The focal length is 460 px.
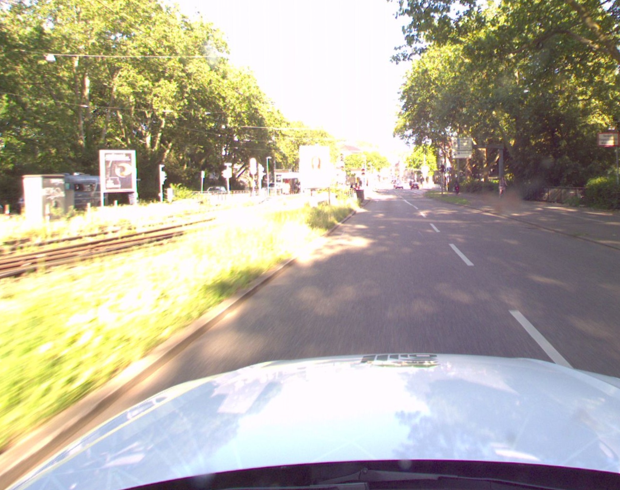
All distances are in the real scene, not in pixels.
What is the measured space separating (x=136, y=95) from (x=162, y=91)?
424cm

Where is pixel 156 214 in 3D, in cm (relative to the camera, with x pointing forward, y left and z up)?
(2471, 727, 162)

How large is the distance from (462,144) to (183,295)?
1484 inches

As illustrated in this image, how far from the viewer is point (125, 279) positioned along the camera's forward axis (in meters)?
7.62

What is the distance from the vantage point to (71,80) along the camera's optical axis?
40830 millimetres

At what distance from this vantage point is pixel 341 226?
16378mm

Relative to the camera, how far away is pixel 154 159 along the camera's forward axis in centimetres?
5463

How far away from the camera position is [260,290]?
7.08 meters

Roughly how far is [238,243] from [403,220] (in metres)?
10.7

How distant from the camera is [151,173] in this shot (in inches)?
2154

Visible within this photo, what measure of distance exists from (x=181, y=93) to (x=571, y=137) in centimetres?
3379

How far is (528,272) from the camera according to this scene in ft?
24.2

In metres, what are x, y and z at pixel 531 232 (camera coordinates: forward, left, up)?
(13.34, -6.84, 0.32)

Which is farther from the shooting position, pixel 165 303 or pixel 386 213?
pixel 386 213

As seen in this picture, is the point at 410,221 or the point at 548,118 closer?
the point at 410,221

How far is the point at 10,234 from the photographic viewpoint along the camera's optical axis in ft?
51.1

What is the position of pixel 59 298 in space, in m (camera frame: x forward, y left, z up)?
(6.40, 2.92, -0.57)

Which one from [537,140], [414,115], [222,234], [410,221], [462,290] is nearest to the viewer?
[462,290]

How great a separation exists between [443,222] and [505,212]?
5.20 meters

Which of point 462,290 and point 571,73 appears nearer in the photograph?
point 462,290

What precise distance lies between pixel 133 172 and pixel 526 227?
18.6 m

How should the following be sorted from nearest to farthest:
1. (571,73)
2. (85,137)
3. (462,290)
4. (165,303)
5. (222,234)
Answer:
(165,303) < (462,290) < (222,234) < (571,73) < (85,137)

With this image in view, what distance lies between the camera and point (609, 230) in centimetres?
1228
